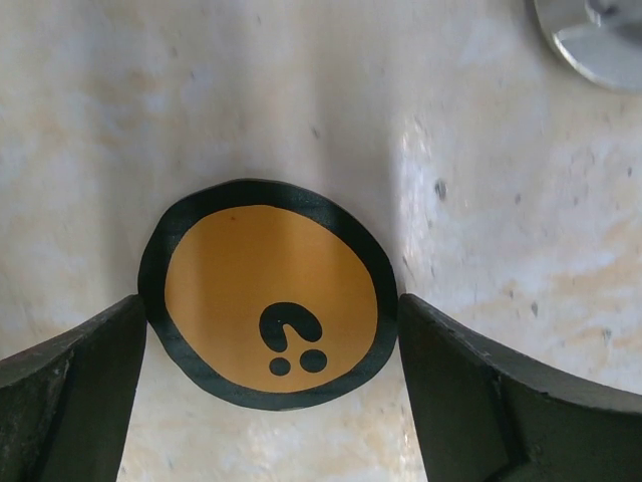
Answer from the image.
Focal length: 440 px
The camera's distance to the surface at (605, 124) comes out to 14.1 cm.
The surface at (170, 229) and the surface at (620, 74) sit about 14.0 cm from each other.
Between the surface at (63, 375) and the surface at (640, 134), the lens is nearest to the surface at (63, 375).
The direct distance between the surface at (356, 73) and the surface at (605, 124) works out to 7.9 cm.
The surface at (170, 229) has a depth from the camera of 13.8 cm.
